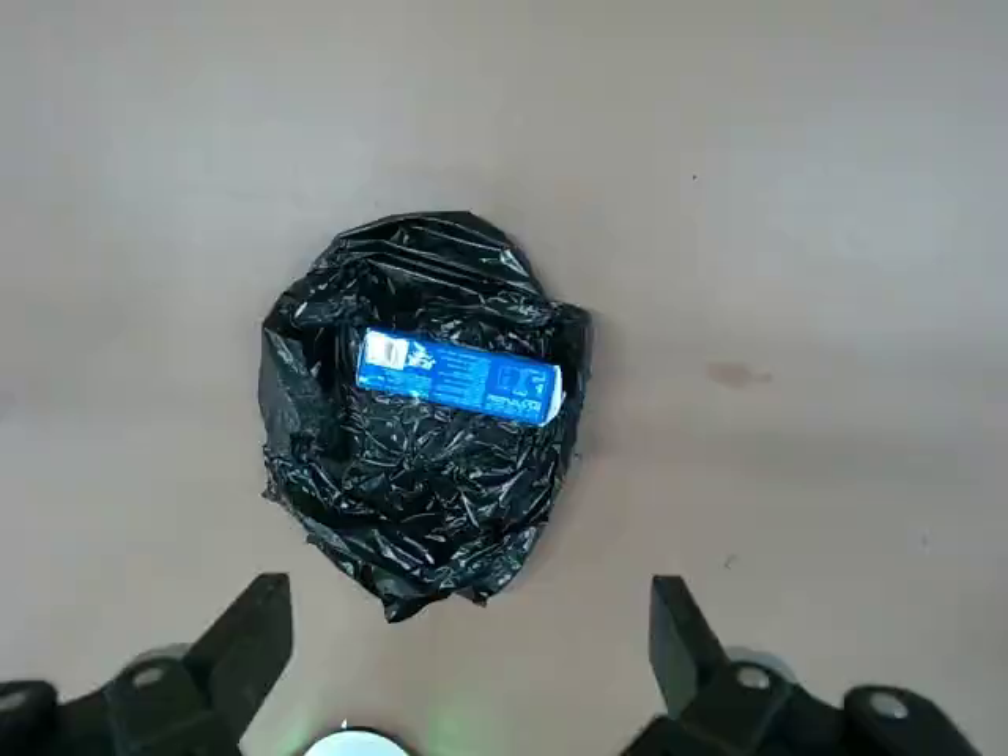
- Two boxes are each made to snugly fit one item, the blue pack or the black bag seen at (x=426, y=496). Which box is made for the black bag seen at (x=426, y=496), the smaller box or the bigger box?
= the bigger box
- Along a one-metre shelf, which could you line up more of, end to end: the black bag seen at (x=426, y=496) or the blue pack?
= the blue pack
